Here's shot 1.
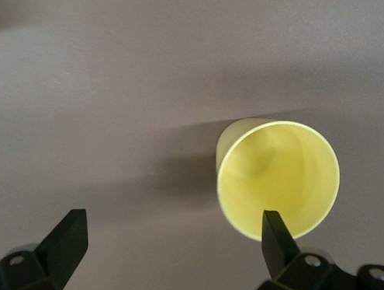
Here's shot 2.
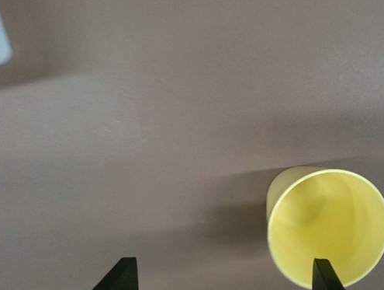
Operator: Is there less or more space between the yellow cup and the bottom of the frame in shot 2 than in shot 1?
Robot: less
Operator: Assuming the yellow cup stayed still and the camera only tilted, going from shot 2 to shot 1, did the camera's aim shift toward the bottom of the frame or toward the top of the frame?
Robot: toward the bottom of the frame
